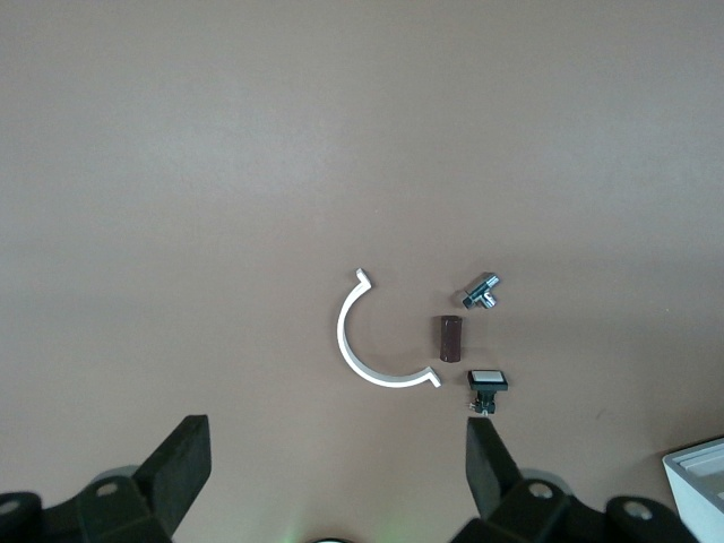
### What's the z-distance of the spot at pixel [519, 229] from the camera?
594 mm.

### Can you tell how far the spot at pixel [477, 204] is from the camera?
591 mm.

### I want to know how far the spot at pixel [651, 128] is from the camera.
562 mm.

